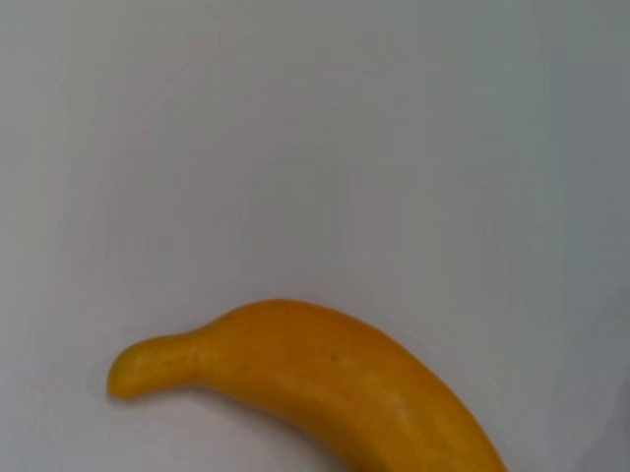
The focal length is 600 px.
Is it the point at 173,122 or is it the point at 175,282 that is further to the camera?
the point at 173,122

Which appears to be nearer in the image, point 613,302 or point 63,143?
point 63,143

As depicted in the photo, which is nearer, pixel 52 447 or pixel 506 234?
pixel 52 447

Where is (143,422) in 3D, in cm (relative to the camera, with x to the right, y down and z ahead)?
(-4.8, 5.4, 17.6)

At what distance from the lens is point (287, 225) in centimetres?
22.3

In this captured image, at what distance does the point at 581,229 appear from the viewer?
10.24 inches

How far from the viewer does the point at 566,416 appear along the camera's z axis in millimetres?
211

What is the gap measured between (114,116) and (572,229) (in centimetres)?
19.4

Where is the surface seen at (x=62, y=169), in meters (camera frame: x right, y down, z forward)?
(-0.087, -0.024, 0.213)

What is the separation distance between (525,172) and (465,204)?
0.039 meters

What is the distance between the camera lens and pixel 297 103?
0.259 metres

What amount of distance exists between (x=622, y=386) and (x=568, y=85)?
163 mm

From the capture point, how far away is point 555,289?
23.9cm

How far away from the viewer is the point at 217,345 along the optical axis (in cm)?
17.7

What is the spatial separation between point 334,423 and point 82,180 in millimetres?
121

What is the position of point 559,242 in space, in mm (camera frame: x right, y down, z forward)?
(105, 2, 253)

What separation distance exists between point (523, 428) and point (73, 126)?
19.2 cm

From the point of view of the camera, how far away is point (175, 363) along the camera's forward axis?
176 mm

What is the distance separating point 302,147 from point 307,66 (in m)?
0.049

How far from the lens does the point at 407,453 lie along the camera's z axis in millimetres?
167

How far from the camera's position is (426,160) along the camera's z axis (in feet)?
0.850

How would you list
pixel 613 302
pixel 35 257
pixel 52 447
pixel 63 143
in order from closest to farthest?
pixel 52 447 → pixel 35 257 → pixel 63 143 → pixel 613 302

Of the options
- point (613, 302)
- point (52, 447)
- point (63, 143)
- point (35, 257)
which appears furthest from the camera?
point (613, 302)
